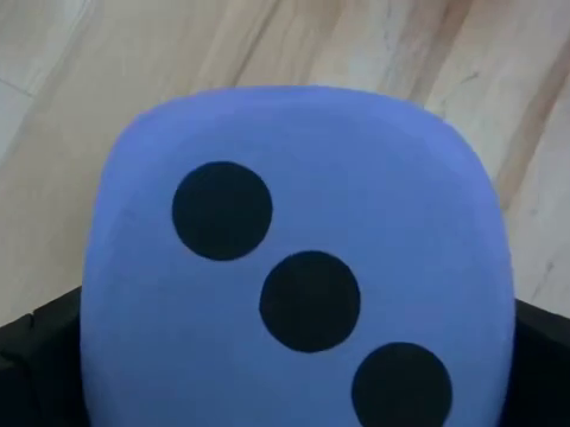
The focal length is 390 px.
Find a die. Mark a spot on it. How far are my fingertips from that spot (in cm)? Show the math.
Where the fingertips would meet: pixel (273, 282), depth ≈ 10.9 cm
Die: pixel (298, 297), depth ≈ 6.3 cm
Forward = object depth − fingertip depth = 6.3 − 10.9 = -4.6 cm
Right of the fingertips ≈ 0.0 cm
Down from the fingertips ≈ -0.5 cm
Straight-line distance = √(forward² + right² + down²) = √((-4.6)² + 0.0² + (-0.5)²) = 4.6 cm
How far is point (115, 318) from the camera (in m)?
0.064
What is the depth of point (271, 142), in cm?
6.4
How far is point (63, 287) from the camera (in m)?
0.146
